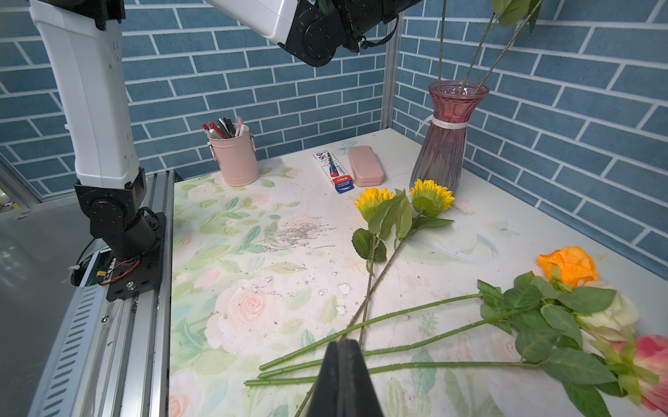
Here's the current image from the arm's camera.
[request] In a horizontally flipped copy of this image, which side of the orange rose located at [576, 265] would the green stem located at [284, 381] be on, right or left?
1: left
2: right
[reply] 2
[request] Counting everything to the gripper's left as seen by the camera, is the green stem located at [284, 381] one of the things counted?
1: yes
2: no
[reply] 1
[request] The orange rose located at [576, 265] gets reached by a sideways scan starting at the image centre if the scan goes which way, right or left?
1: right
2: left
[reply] 1
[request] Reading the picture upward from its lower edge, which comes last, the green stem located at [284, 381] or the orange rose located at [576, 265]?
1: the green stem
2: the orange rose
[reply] 2
